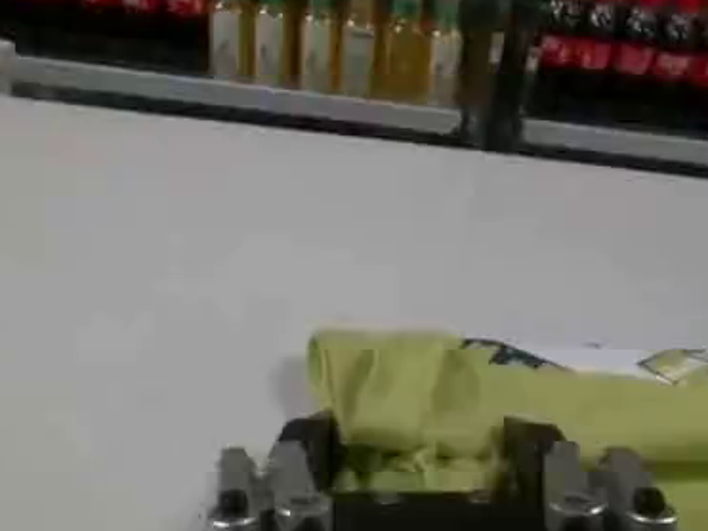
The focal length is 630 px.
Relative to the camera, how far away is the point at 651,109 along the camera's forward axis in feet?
3.689

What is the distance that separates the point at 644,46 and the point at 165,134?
0.896m

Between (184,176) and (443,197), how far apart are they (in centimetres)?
19.2

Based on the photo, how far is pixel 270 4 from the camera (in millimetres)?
1052

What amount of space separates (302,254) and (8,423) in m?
0.181

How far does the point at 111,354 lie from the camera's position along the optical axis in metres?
0.263

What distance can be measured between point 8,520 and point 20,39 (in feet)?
3.534

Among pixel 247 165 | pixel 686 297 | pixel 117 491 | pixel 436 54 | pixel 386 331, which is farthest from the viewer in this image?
pixel 436 54

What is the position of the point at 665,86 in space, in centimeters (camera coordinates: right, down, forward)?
(55.6, -31.9, 110.4)

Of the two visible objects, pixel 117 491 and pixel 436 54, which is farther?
pixel 436 54

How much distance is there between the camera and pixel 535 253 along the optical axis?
1.345 feet

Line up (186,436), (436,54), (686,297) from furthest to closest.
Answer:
(436,54), (686,297), (186,436)

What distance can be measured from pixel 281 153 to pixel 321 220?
141 mm

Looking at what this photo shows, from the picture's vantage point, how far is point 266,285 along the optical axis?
0.331 m

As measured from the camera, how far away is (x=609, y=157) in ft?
4.382

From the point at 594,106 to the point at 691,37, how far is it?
0.639 ft

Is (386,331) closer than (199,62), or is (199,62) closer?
(386,331)

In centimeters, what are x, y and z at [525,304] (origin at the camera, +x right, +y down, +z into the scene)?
(9.5, 2.2, 34.5)

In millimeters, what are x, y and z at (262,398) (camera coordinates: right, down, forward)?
(-36, 52, 249)

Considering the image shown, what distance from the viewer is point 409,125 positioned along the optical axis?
1.098 m

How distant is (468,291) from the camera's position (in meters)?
0.351

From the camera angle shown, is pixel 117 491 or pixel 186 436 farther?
pixel 186 436

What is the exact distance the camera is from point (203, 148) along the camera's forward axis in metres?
0.519
